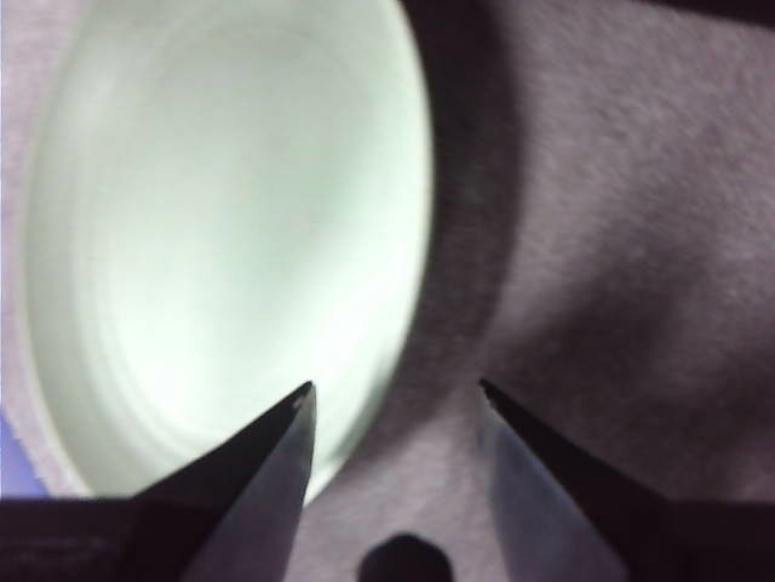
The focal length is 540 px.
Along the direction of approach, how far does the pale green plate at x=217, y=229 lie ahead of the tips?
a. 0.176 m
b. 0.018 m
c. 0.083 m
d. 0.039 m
c. 0.083 m
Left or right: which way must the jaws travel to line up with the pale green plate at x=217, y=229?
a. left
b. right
a. left
